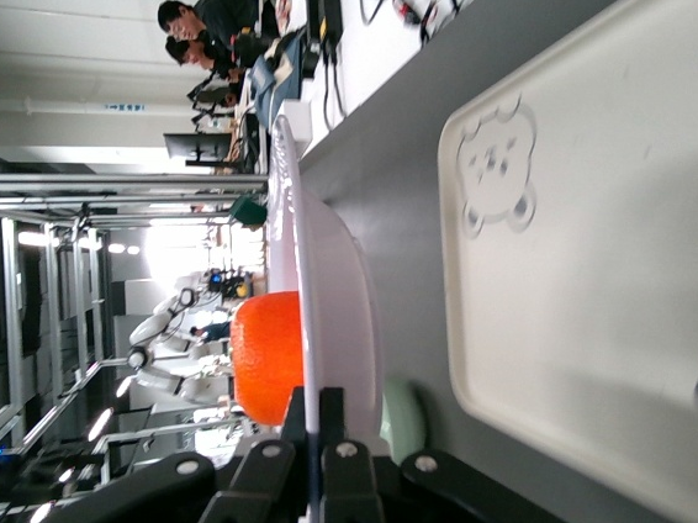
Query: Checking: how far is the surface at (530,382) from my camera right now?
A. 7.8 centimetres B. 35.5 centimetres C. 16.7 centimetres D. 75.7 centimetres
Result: B
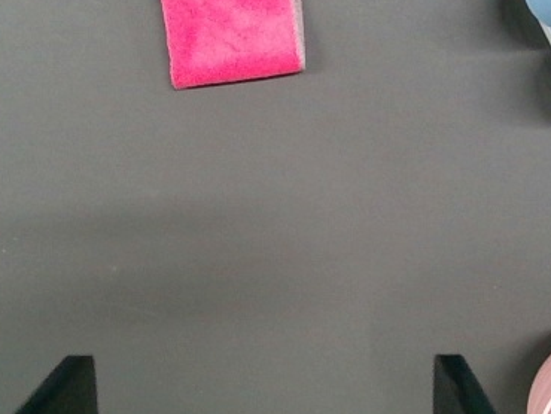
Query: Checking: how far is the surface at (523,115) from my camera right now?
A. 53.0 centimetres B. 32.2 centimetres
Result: A
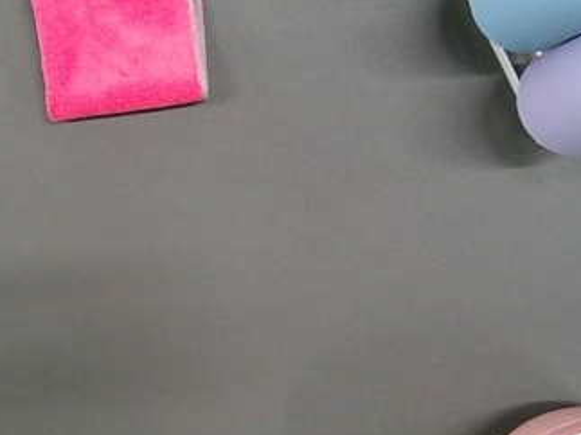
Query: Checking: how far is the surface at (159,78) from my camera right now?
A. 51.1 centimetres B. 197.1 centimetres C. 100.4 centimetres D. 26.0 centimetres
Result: A
